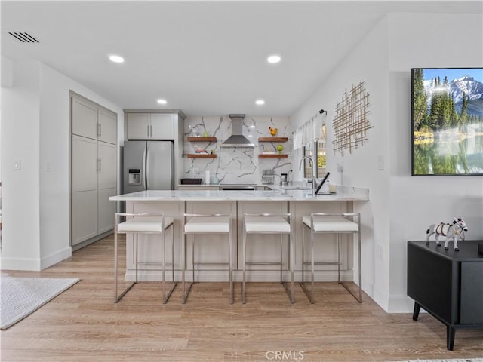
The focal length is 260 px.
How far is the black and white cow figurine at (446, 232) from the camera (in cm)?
184.5
